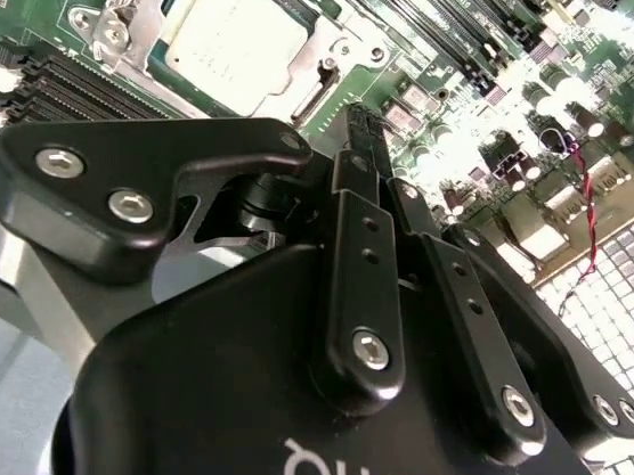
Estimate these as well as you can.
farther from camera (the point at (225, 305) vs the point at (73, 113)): point at (73, 113)
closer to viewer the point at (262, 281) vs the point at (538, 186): point at (262, 281)
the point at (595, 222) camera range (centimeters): 19.3
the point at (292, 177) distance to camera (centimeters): 11.7
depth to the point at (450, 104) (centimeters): 18.8
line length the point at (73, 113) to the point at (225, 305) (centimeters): 15.5
